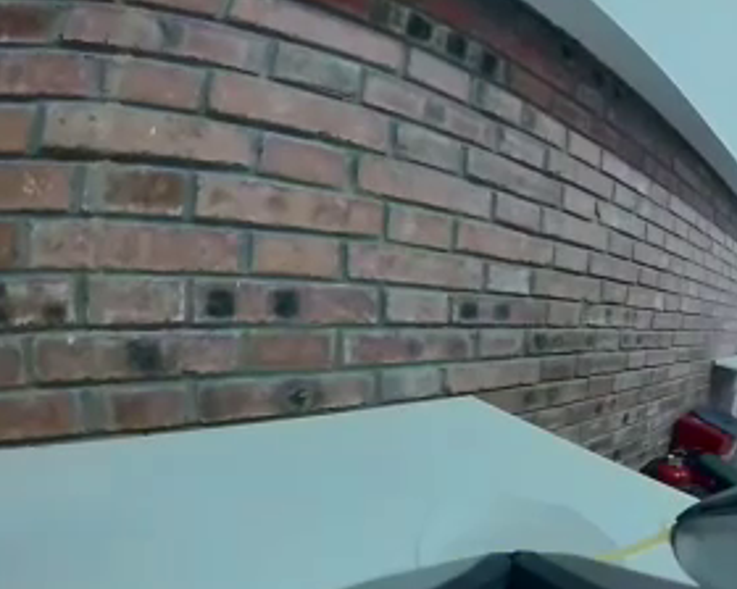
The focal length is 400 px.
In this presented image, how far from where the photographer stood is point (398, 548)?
0.269 meters

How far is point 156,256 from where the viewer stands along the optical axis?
45.0 centimetres

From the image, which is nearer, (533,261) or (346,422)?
(346,422)

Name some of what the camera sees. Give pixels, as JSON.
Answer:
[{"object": "spoon", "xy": [638, 542]}]

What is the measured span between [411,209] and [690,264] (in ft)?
3.353

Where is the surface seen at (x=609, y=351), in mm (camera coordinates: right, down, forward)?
(567, 123, 821)

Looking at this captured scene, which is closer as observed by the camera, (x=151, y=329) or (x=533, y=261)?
(x=151, y=329)

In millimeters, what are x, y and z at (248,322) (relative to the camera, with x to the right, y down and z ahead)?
(-144, 31, 496)

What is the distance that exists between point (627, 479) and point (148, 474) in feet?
1.645

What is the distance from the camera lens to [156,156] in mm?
442

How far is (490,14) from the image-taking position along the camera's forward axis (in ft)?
1.949

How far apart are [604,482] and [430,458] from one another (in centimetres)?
19.8

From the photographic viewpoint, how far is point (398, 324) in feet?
1.905

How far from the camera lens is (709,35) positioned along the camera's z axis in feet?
2.286

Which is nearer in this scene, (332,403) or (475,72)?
(332,403)

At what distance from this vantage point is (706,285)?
1.075m

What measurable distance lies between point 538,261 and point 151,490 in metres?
0.666

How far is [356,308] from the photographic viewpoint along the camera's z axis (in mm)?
552
